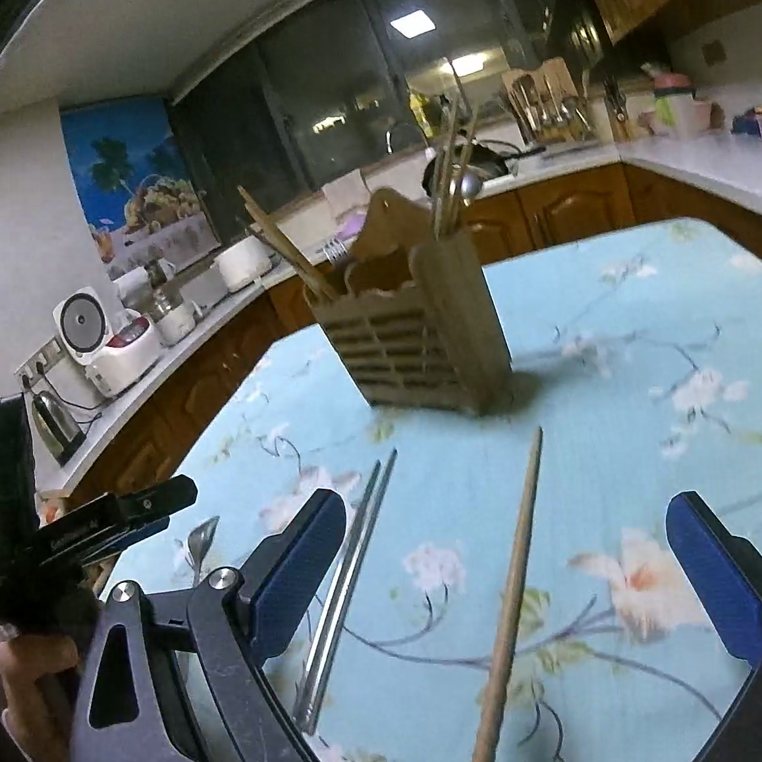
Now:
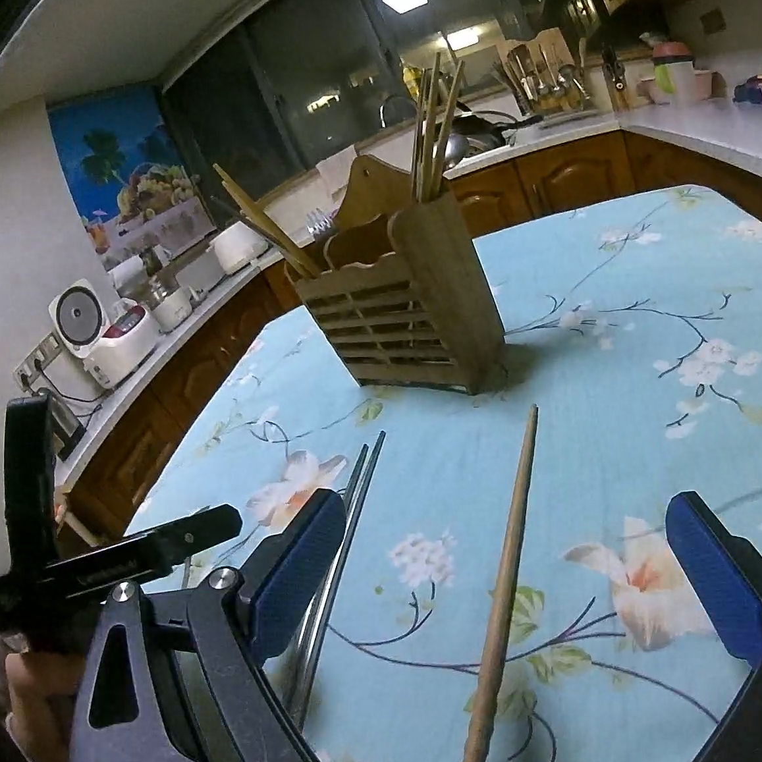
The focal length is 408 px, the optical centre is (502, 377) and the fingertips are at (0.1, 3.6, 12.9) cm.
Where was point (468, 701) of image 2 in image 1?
[479, 694]
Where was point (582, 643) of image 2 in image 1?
[584, 638]
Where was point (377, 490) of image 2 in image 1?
[390, 504]
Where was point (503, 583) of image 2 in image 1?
[512, 588]
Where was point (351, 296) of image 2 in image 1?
[368, 321]
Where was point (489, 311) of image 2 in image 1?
[497, 339]
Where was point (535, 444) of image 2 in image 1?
[540, 463]
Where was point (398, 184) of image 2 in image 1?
[415, 217]
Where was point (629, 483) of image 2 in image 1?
[626, 498]
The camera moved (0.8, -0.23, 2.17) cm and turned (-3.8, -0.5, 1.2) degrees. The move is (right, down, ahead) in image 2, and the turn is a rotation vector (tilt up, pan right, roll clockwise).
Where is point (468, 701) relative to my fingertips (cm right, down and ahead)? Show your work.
Match in image 1: (479, 694)
Lens distortion: too large to triangulate
Estimated depth ≈ 12.9 cm
Right of the camera ≈ -1.4 cm
Down from the camera ≈ 13.5 cm
From the fingertips = (right, down, depth) - fingertips = (-1.4, 13.5, 12.9) - (0.1, 3.6, 12.9) = (-1.5, 9.9, 0.0) cm
Would the fingertips close on that exact spot? no
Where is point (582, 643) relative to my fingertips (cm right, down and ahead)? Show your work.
Match in image 1: (584, 638)
Lens distortion: noticeable, but triangulation still works here
With the camera's turn undone = (584, 638) rotated by (3.8, 0.5, -1.2) degrees = (589, 600)
Shift in y = 600 - 643 = -43 px
Pixels from centre = 600 - 377 = 223 px
Depth = (focal length * move down - pixels from centre * move ahead) / shift = (408 * (-0.23) - 223 * 2.17) / (-43) = (-93.84 - 483.91) / (-43) = -577.75 / (-43) = 13.4 cm
Right of the camera ≈ 3.2 cm
Down from the camera ≈ 10.5 cm
From the fingertips = (right, down, depth) - fingertips = (3.2, 10.5, 13.4) - (0.1, 3.6, 12.9) = (3.1, 6.9, 0.5) cm
Would the fingertips close on that exact spot? no
